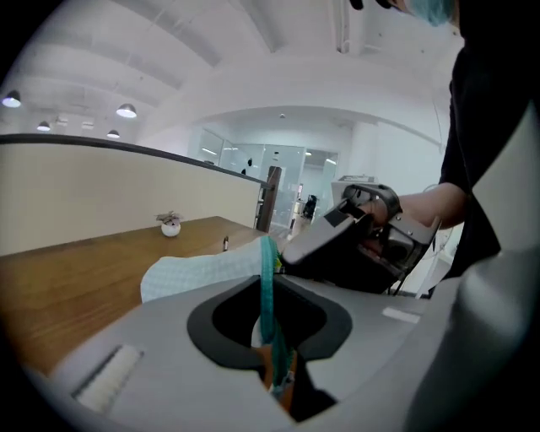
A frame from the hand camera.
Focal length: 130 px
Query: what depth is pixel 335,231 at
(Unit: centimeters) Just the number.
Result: 9.8
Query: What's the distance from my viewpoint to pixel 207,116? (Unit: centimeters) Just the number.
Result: 206.8
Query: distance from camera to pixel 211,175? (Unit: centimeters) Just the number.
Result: 59.4
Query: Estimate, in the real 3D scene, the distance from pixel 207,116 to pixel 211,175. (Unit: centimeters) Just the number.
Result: 246.8
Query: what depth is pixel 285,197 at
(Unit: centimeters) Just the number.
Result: 350.1
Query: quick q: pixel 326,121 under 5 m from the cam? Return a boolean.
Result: True
